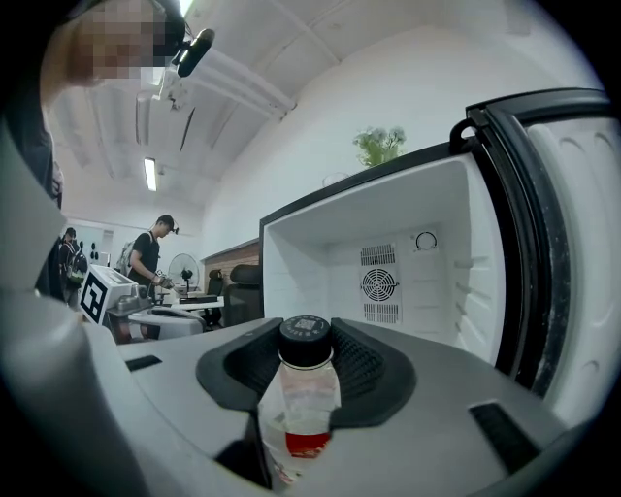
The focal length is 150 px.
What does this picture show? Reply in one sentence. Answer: A gripper holds a bottle with a black cap in front of a small, open fridge with a white interior, while people stand in the room behind.
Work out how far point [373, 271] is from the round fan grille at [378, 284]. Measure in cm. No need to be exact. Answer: The distance is about 4 centimetres.
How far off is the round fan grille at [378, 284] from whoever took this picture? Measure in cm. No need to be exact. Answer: The round fan grille at [378, 284] sits about 35 centimetres away.
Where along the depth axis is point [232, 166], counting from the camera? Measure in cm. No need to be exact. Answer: Close to 240 centimetres.
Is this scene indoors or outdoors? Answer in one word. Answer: Indoors
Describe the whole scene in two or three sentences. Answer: In a fisheye view, a grey gripper with black jaws holds a dark-capped bottle with a red and white label in front of an open, empty mini fridge that has a fan grille on its back wall. A green plant with pale flowers shows above the fridge, and a person whose face is blurred leans in at the upper left. Further back on the left, a person in a dark cap works at a table near a standing fan, in a white-walled room with a sloping ceiling.
